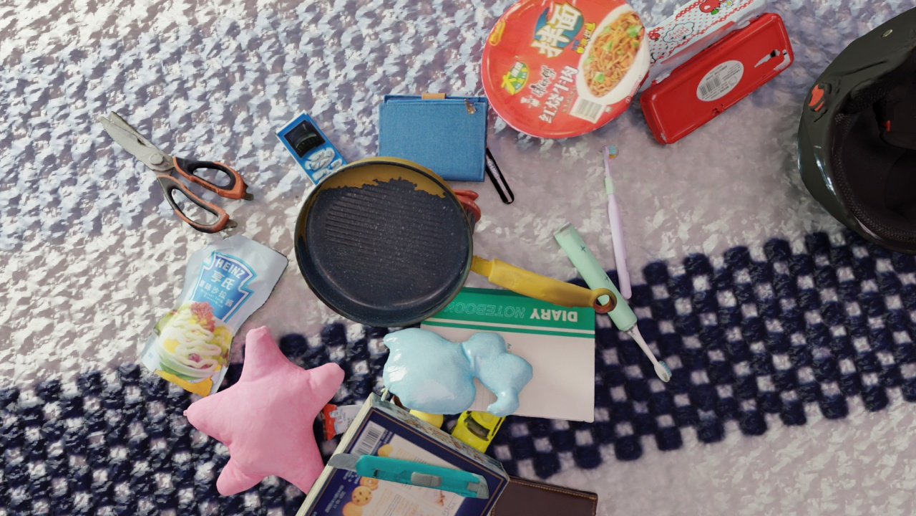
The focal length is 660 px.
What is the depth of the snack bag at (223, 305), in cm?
78.5
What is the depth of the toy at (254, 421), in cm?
74.9
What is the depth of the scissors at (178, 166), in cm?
80.7
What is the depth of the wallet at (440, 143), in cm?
79.8
